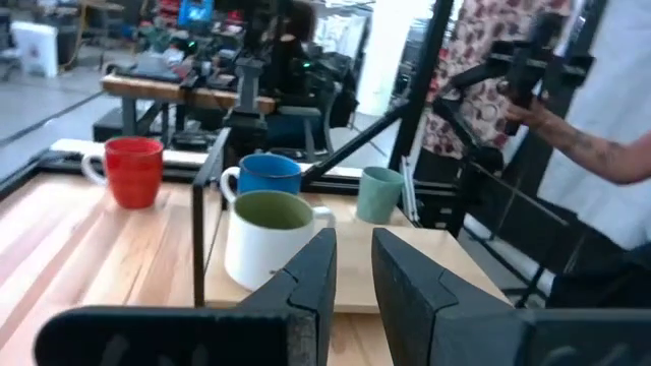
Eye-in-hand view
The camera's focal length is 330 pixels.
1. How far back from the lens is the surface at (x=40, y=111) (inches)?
129.0
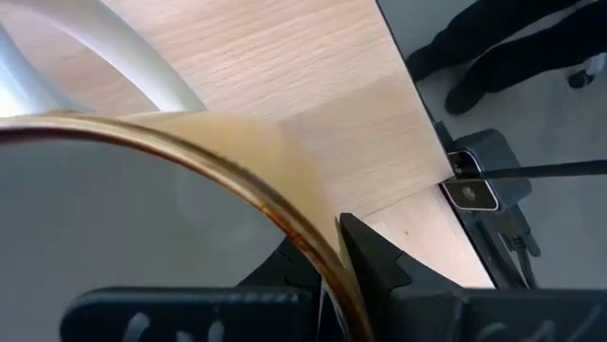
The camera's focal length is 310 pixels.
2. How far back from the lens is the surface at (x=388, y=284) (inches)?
2.4
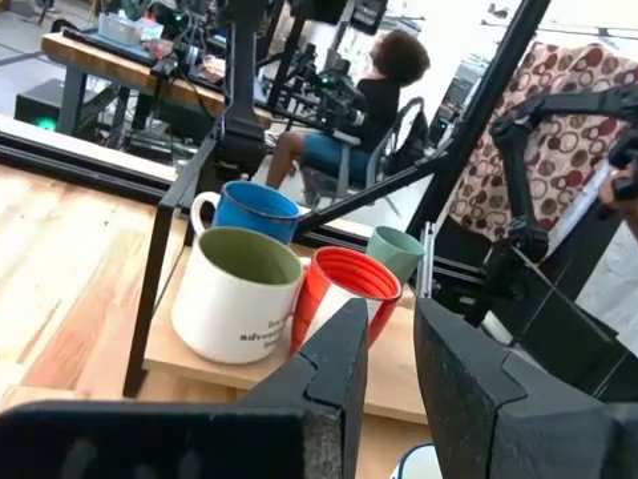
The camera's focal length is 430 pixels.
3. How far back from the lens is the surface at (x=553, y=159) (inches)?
99.3
